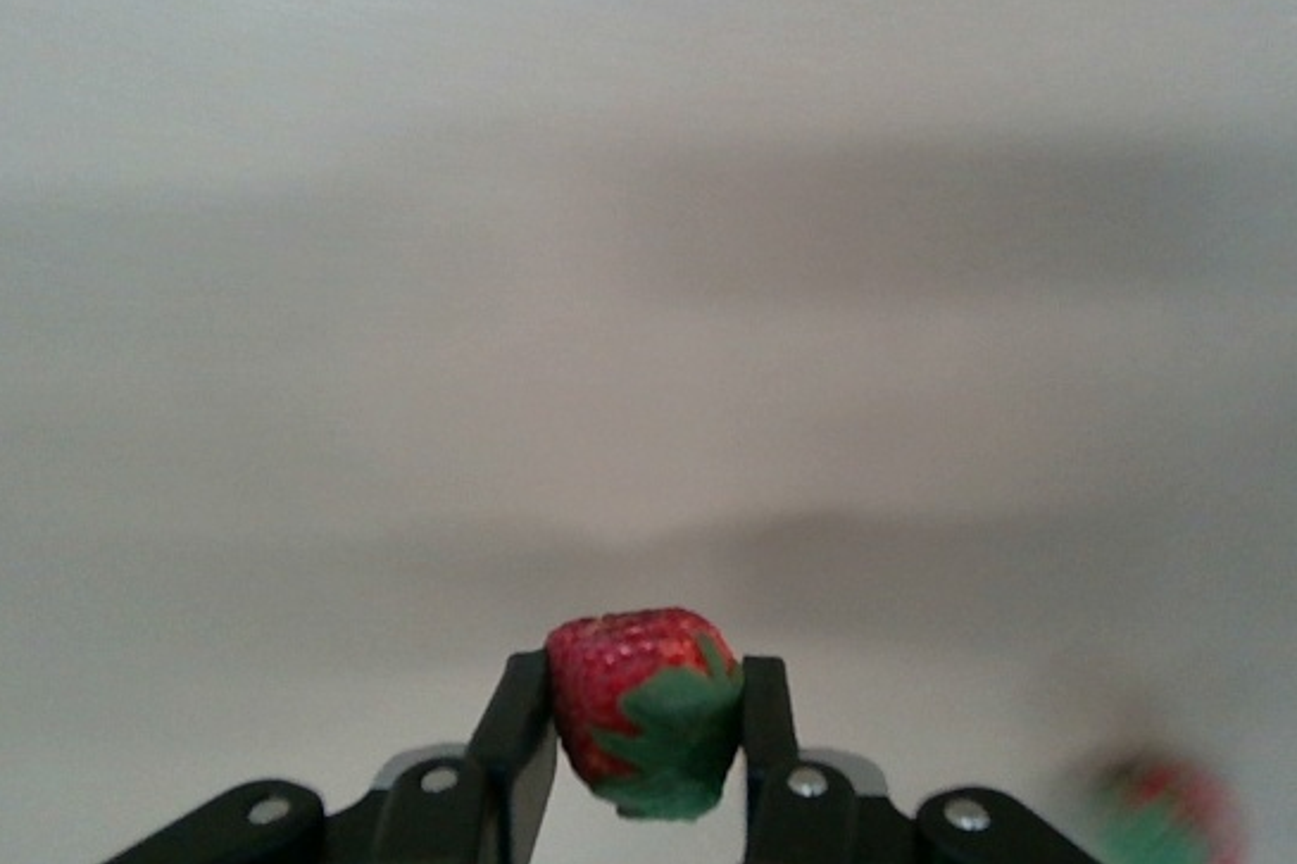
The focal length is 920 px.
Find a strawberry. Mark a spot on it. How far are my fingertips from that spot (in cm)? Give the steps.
Where the fingertips would meet: at (652, 710), depth ≈ 16.4 cm
Strawberry: at (650, 679), depth ≈ 13.8 cm
Forward = object depth − fingertip depth = 13.8 − 16.4 = -2.6 cm
Right of the fingertips ≈ 0.2 cm
Down from the fingertips ≈ -1.4 cm
Distance = √(forward² + right² + down²) = √((-2.6)² + 0.2² + (-1.4)²) = 3.0 cm
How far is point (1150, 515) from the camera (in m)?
0.214
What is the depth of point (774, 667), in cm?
15.3
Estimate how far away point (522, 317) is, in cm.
20.7
